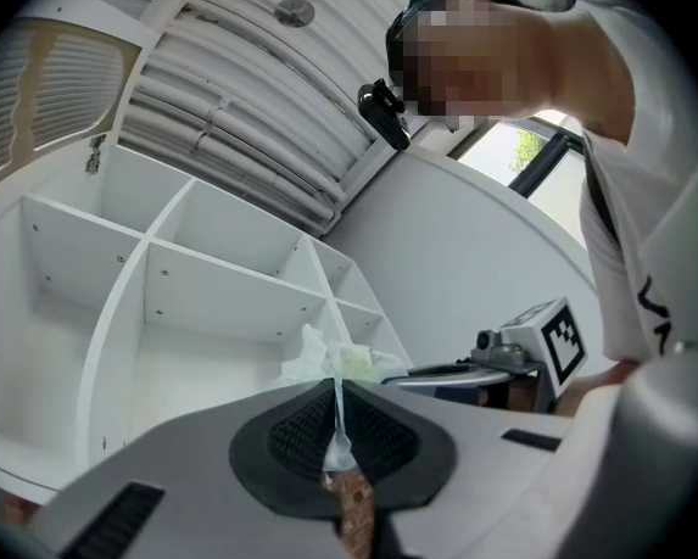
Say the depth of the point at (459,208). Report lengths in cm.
92.6 cm

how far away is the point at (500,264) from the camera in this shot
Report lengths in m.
0.724 m

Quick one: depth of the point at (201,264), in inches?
10.4 in

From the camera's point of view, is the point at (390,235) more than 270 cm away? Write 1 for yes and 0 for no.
0

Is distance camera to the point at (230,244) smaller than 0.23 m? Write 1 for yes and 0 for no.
0

